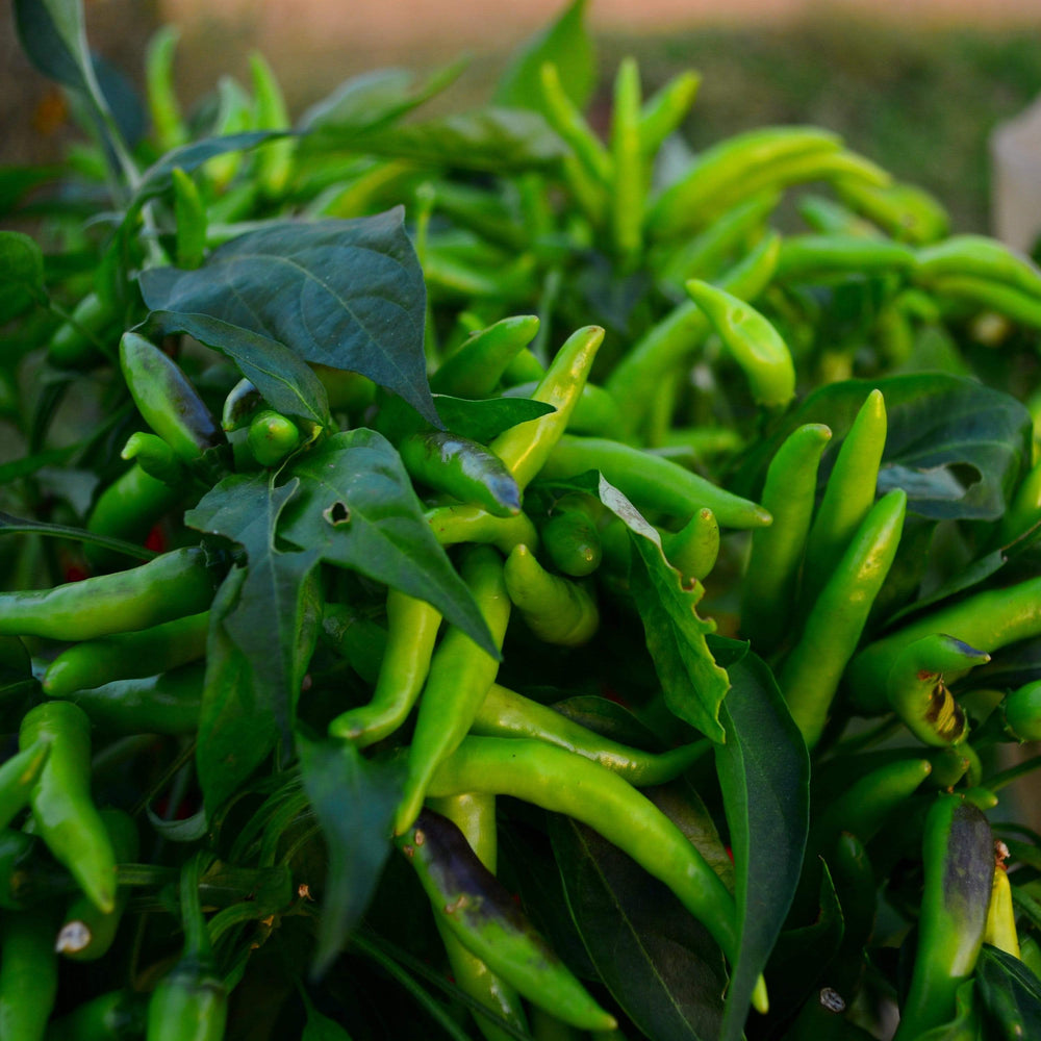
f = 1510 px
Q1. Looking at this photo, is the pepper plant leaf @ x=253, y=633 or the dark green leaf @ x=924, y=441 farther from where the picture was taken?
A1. dark green leaf

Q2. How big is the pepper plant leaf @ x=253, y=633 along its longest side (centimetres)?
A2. 6.6

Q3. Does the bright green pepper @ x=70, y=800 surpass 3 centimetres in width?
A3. no

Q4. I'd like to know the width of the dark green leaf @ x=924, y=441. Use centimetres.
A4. 3.5

